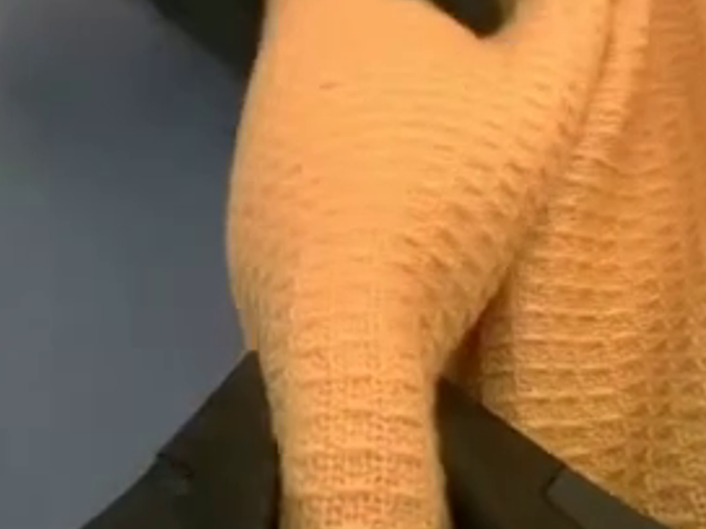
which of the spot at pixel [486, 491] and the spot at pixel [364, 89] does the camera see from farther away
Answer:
The spot at pixel [364, 89].
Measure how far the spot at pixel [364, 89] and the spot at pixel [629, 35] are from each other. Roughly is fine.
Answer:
Roughly 44 mm.
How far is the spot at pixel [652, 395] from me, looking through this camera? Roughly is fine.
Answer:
Roughly 110 mm.
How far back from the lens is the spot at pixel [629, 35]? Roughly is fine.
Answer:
Roughly 130 mm.
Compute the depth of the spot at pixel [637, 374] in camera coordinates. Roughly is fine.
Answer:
Roughly 111 mm.
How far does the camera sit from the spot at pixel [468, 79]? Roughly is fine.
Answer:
Roughly 117 mm.
